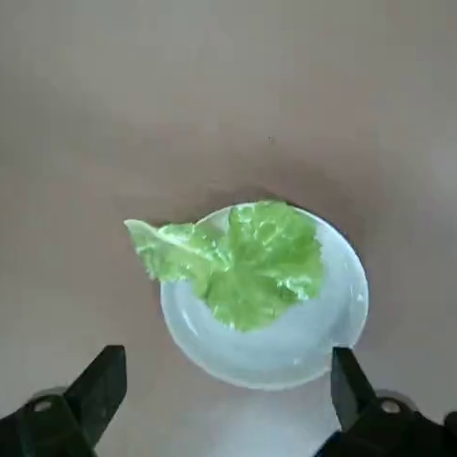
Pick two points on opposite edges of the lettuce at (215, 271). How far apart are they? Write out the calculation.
Actual span: about 14.1 cm
Edges: (159, 279), (320, 257)
Span in pixels = sqrt((320 - 159)^2 + (279 - 257)^2) = 162 px
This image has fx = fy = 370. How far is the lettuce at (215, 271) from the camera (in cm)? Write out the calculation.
Depth = focal length * actual span / span in pixels = 370 * 14.1 / 162 = 32.2 cm
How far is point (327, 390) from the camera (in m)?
0.38
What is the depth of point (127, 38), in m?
0.28
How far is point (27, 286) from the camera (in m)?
0.36
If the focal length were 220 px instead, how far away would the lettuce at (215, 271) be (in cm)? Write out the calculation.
Depth = focal length * actual span / span in pixels = 220 * 14.1 / 162 = 19.1 cm
